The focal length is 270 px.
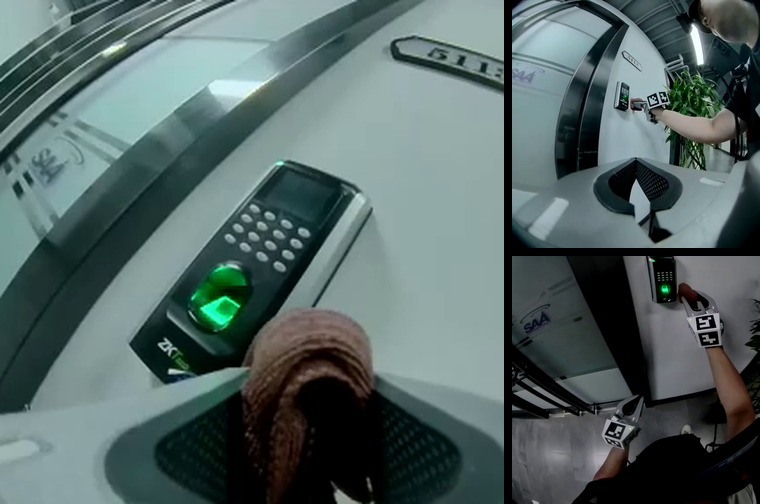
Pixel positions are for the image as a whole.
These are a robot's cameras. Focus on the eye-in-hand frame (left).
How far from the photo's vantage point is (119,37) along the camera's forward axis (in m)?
0.700

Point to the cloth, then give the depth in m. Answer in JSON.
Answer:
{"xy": [302, 394], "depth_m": 0.075}

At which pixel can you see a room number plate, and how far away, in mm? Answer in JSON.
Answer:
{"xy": [473, 71], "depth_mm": 257}

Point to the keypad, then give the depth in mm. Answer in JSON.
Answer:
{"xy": [256, 261], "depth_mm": 173}

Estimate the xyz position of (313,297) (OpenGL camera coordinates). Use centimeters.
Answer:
(4.0, -3.0, -17.3)

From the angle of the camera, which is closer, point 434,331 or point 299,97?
point 434,331

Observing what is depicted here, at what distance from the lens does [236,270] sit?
0.174 metres

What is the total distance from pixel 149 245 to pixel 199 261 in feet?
0.295

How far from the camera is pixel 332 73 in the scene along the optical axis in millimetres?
323

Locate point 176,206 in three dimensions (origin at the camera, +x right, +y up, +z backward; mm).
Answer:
(-75, 44, -264)

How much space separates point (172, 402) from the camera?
0.069 m

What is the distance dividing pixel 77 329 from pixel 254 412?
22.3 centimetres

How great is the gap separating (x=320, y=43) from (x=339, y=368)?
0.407 meters

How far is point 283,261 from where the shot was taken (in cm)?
16.8

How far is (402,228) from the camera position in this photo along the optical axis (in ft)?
0.628

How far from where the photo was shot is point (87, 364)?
214 mm

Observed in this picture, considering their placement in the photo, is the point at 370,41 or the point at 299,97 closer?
the point at 299,97

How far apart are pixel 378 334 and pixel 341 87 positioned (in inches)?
12.13

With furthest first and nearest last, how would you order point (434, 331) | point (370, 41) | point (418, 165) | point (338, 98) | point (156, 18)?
1. point (156, 18)
2. point (370, 41)
3. point (338, 98)
4. point (418, 165)
5. point (434, 331)

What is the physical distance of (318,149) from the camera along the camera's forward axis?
0.255 meters
